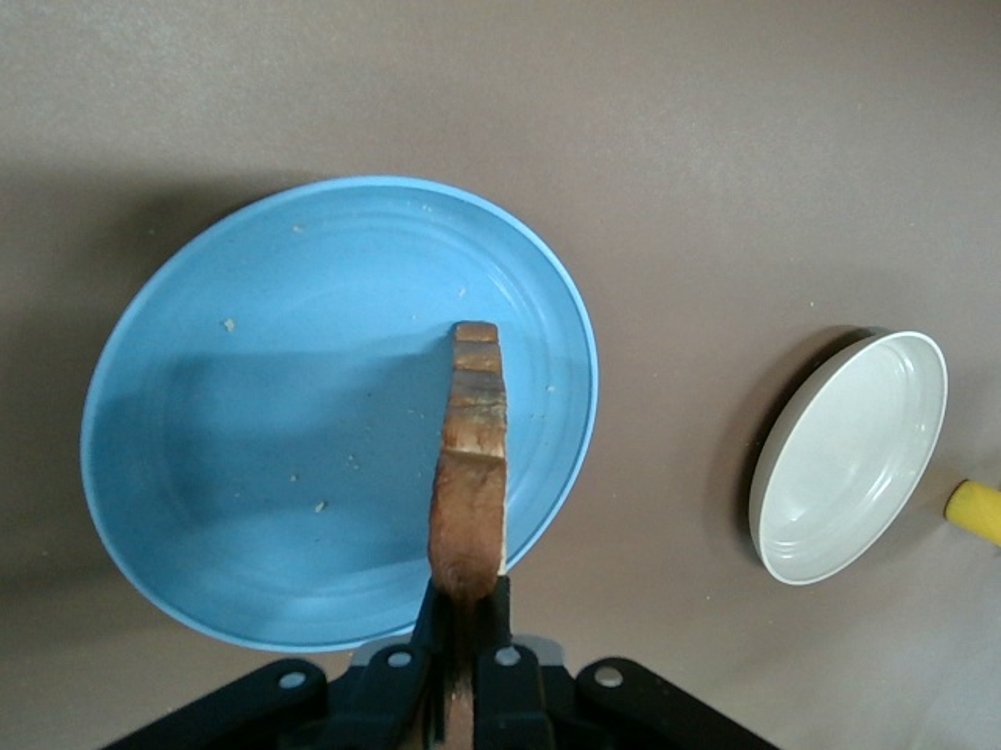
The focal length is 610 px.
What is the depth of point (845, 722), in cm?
69.0
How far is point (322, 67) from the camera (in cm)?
20.7
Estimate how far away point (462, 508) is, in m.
0.143
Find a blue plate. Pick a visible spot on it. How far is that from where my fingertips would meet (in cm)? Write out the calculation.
Where the fingertips would meet: pixel (467, 610), depth ≈ 16.4 cm
Blue plate: pixel (266, 410), depth ≈ 22.7 cm
Ahead = object depth − fingertip depth = 22.7 − 16.4 = 6.3 cm
Right of the fingertips ≈ -7.9 cm
Down from the fingertips ≈ -5.2 cm
Distance = √(ahead² + right² + down²) = √(6.3² + (-7.9)² + (-5.2)²) = 11.4 cm
